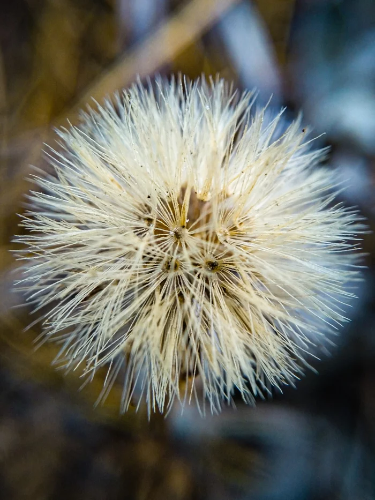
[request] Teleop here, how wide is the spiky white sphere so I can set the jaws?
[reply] Somewhere near 2.4 cm.
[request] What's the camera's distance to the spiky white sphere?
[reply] I'd estimate 3.0 cm.
